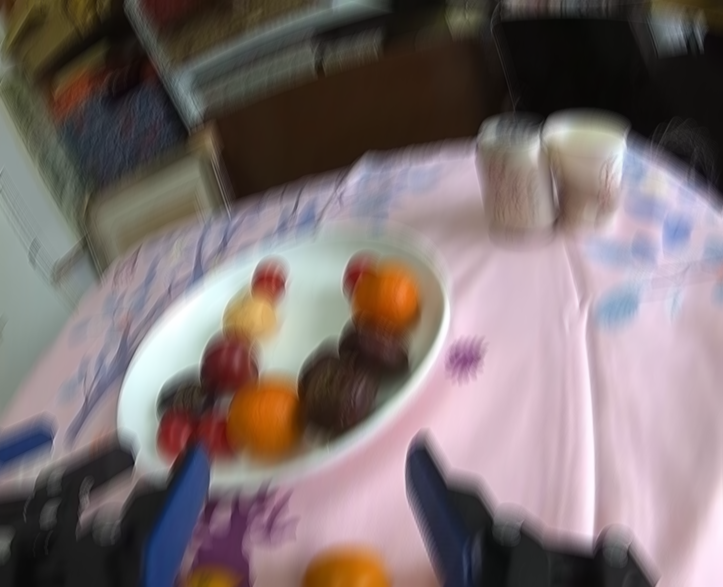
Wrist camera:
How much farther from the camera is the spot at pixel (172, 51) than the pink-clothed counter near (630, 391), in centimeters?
76.5 centimeters
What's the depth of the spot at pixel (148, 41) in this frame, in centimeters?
92.1 centimeters
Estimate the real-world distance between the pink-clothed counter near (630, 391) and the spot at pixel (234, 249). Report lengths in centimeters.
44.9 centimeters
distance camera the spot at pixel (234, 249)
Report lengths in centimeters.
48.5 centimeters
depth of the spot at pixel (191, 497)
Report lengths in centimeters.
9.0 centimeters
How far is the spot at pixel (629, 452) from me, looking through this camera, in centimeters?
15.5 centimeters
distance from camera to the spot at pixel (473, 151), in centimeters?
49.4 centimeters
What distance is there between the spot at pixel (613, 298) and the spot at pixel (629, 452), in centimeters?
11.5 centimeters
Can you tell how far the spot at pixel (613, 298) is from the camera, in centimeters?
23.5 centimeters
